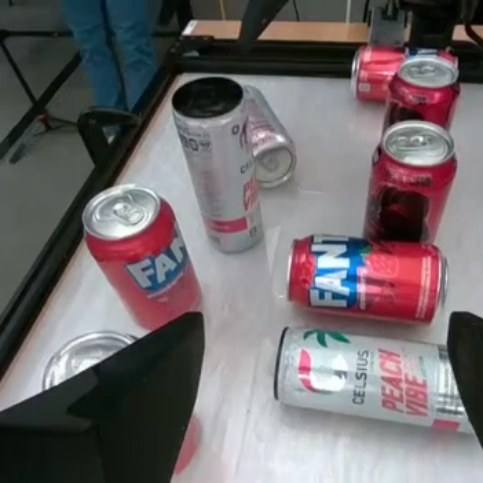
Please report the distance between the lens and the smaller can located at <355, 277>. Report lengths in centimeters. about 34.0 centimeters
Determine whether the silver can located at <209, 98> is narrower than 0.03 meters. no
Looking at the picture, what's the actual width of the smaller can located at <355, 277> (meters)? about 0.057 meters
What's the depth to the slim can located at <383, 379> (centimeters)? about 29.5 centimeters
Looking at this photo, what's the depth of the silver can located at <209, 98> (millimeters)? about 334 millimeters
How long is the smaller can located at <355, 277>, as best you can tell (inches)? about 4.7 inches
